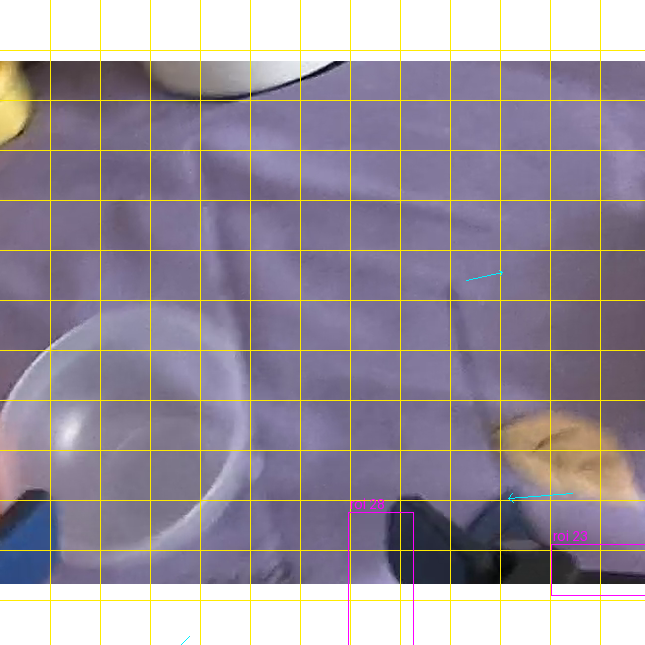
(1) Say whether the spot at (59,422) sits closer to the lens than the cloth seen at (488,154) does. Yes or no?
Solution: yes
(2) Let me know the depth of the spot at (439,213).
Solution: about 29.9 cm
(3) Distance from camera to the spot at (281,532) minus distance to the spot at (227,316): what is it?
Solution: about -5.8 cm
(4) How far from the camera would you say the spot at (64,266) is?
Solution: about 33.1 cm
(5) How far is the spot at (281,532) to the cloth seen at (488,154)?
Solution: about 18.3 cm
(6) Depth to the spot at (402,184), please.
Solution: about 31.2 cm
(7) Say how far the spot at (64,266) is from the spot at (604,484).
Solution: about 25.2 cm
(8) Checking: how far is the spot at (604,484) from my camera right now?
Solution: about 21.8 cm
